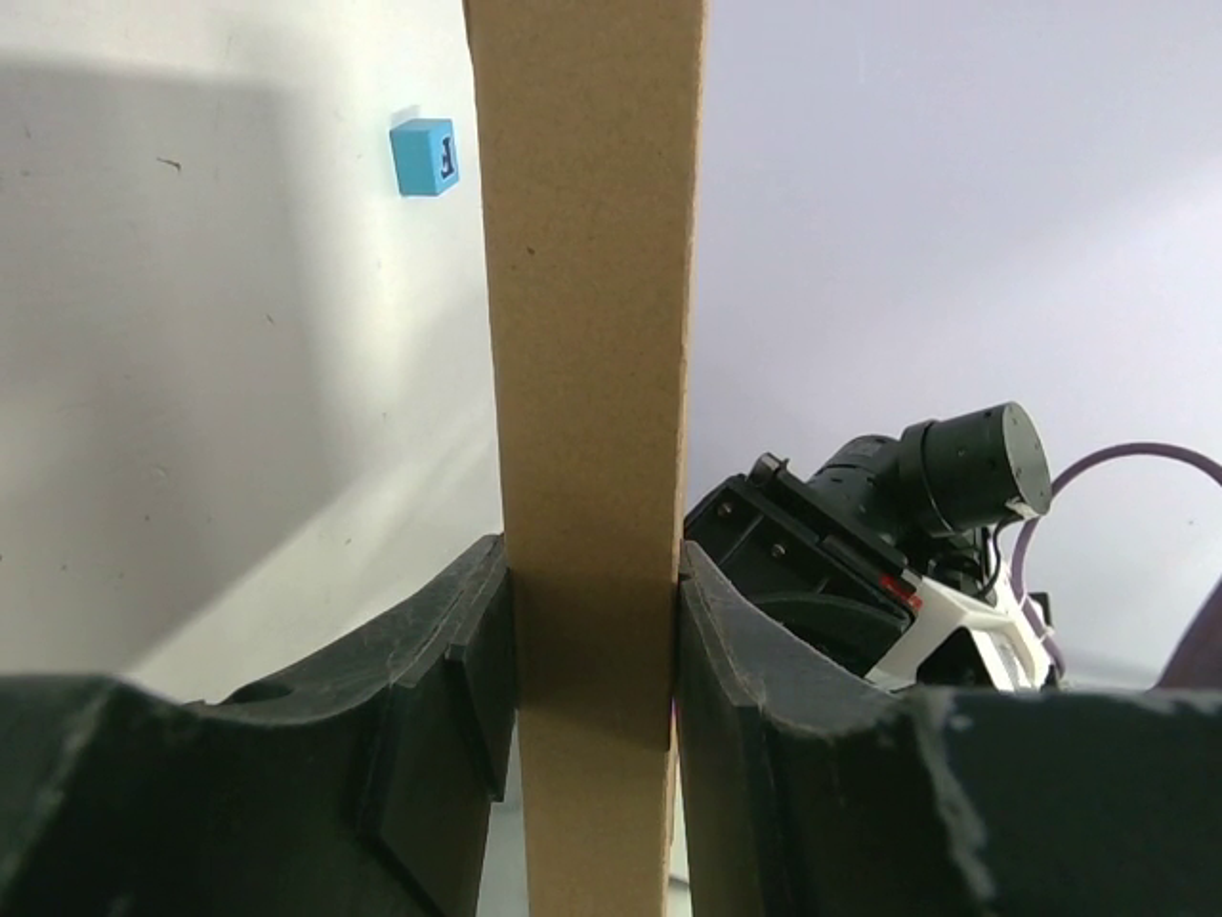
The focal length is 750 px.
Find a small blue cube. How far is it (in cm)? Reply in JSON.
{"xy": [422, 144], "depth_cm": 33.8}
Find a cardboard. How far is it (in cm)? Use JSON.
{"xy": [587, 86], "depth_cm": 9.2}
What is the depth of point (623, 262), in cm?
10.0
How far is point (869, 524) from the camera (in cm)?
36.2
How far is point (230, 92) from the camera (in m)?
0.233
